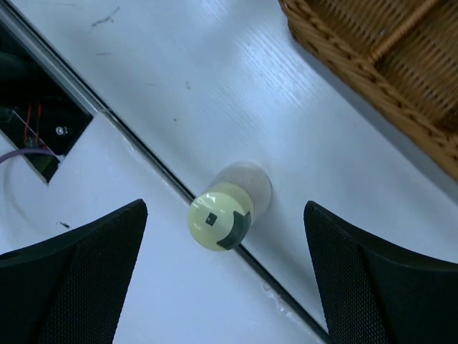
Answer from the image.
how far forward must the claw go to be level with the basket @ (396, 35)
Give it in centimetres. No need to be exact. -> 12 centimetres
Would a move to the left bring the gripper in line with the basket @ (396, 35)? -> No
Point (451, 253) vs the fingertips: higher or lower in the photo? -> Lower
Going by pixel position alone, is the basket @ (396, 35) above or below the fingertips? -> Above
